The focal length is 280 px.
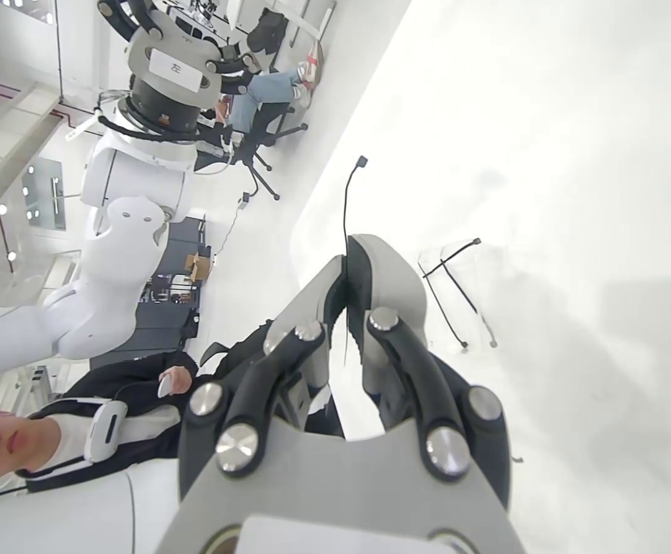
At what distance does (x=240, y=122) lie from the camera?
2.040 m

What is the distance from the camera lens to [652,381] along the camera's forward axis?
159 millimetres

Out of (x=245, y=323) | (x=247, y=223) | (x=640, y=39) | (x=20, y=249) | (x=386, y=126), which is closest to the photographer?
(x=640, y=39)

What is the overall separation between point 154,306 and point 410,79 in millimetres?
4435

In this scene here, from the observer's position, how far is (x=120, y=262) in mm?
340

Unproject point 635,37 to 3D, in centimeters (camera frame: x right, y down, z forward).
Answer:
(20.5, -16.4, 16.6)

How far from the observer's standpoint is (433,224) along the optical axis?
0.960 feet

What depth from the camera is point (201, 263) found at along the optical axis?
14.445 feet

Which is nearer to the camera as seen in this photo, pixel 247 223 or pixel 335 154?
pixel 335 154

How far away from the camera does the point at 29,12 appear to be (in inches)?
171.13

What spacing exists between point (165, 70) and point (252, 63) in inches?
2.96

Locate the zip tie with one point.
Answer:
[346, 206]

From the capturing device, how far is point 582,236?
18.7cm

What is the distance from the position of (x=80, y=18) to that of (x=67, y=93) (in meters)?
1.434

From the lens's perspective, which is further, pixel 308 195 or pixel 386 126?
pixel 308 195

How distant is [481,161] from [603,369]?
18.8 cm

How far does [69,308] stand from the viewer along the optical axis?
0.376 metres

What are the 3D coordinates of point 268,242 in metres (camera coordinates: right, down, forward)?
(-0.614, -0.341, 2.585)
